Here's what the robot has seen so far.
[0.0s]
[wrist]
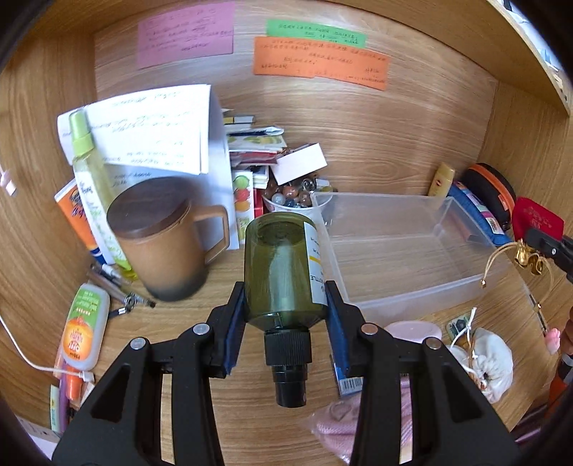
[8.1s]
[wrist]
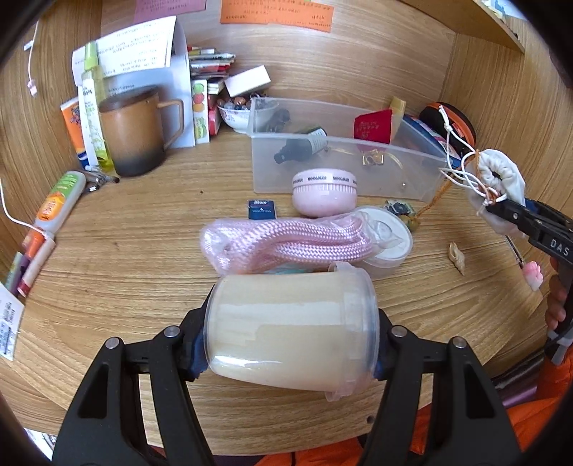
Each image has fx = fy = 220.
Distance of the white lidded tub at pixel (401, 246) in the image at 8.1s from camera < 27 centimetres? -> yes
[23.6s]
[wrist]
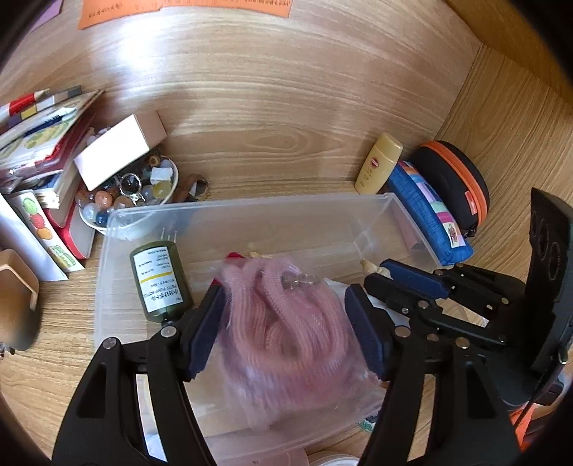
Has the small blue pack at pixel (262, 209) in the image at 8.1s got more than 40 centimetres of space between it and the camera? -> no
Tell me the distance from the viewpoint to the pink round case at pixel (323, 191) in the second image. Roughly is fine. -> 17 centimetres
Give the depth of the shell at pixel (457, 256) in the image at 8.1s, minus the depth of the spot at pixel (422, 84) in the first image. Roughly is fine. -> -7 centimetres
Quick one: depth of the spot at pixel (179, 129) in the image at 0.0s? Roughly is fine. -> 11 centimetres
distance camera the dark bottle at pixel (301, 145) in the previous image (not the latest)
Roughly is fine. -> 19 centimetres
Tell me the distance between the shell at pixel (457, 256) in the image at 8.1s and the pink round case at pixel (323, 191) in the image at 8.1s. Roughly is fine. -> 17 centimetres
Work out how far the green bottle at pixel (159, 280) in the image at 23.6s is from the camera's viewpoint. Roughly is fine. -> 13 centimetres
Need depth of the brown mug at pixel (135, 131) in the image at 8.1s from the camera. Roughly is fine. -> 20 centimetres
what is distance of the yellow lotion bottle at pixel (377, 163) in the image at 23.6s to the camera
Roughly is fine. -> 28 centimetres
